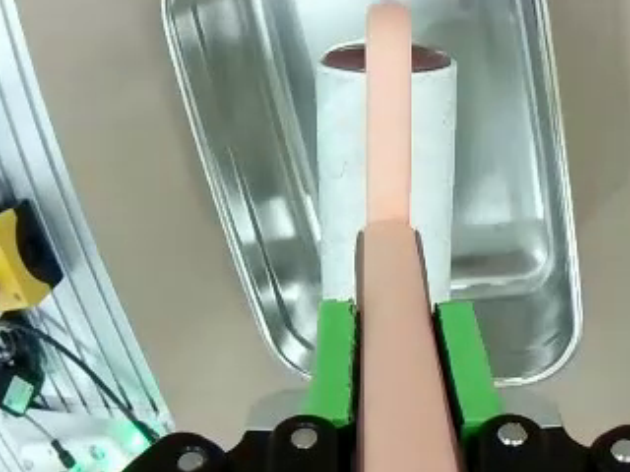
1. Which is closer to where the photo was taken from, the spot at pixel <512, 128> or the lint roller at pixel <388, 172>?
The closer one is the lint roller at pixel <388, 172>.
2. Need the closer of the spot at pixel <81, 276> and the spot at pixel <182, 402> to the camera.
Should be the spot at pixel <182, 402>.
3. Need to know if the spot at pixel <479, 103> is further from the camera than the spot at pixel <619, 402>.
Nope
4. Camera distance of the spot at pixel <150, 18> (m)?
I'd say 0.299 m.
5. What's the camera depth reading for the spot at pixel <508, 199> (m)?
Roughly 0.285 m from the viewpoint.
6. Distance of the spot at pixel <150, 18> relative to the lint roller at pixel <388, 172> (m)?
That's roughly 0.179 m.
